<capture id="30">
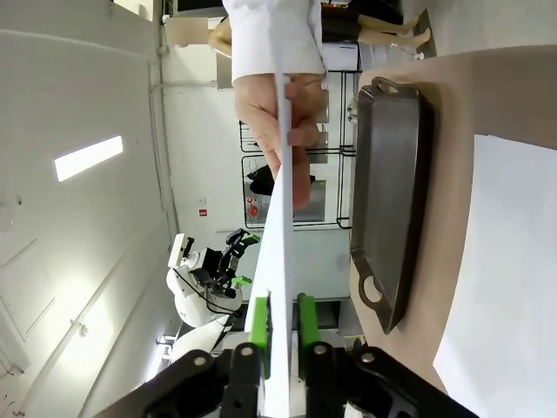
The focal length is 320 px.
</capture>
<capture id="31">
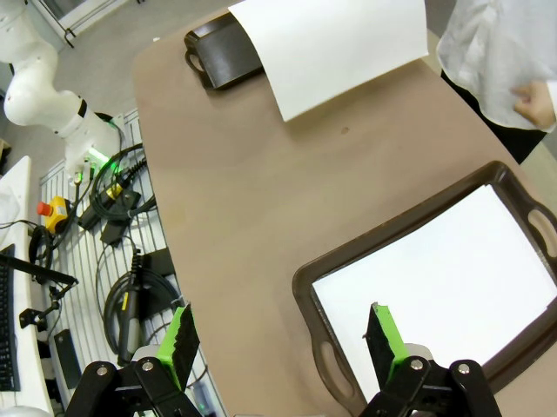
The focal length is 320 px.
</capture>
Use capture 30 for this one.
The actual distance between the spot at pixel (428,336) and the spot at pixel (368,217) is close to 0.32 m.
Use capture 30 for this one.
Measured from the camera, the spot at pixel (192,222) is 4.48 m away.
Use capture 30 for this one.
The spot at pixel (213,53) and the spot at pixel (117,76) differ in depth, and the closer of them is the spot at pixel (117,76).
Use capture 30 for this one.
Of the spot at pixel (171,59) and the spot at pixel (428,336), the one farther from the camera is the spot at pixel (171,59).
